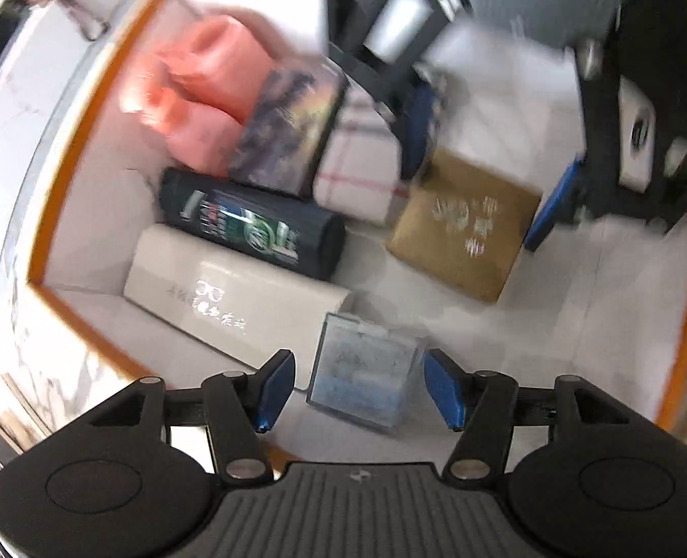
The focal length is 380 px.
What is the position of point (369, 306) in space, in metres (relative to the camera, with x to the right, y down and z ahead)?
(0.015, 0.015, 0.218)

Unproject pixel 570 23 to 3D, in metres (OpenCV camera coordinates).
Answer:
(0.056, -0.063, 0.066)

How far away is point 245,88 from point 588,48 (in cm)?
22.0

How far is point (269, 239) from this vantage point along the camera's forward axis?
216mm

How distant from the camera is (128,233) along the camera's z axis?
0.24 meters

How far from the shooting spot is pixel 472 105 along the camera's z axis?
214mm

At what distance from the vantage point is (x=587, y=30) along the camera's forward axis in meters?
0.06

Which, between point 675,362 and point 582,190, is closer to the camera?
point 582,190

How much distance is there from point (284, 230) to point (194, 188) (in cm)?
7.4

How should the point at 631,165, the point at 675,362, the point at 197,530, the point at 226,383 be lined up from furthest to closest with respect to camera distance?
1. the point at 631,165
2. the point at 675,362
3. the point at 226,383
4. the point at 197,530

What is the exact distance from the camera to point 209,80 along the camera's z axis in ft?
0.68

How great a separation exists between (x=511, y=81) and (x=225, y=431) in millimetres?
251

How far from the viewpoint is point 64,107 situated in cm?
109.5

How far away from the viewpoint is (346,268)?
0.23 m

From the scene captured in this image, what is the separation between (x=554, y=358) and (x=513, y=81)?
176 millimetres

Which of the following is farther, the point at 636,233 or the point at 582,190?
the point at 636,233

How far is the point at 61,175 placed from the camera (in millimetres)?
175
